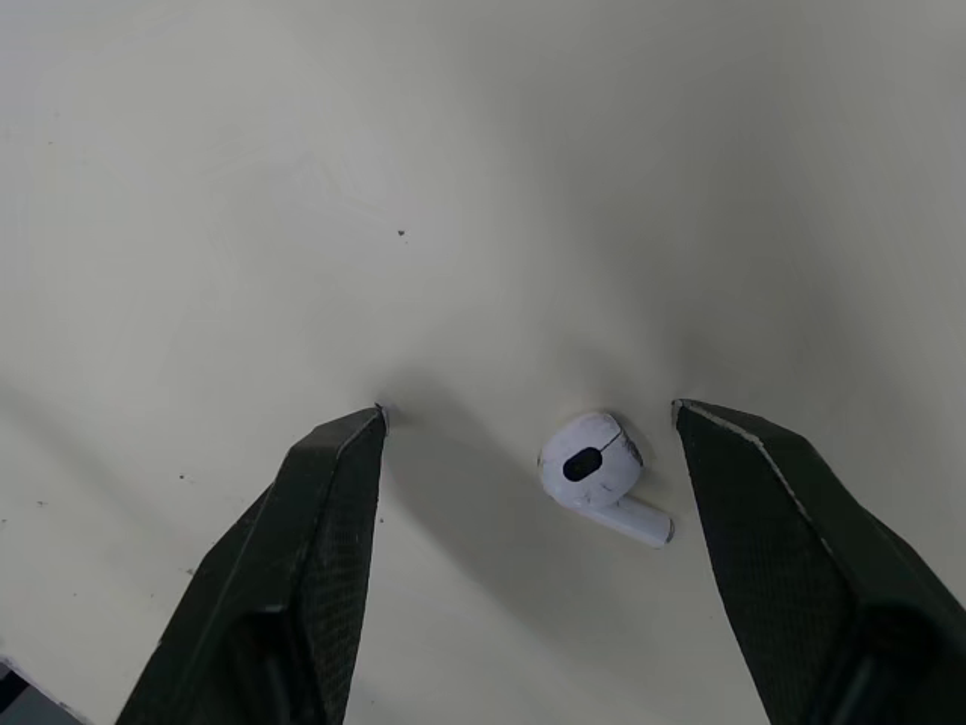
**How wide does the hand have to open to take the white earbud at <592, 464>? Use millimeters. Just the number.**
14

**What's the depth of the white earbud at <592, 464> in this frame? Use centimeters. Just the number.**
10.1

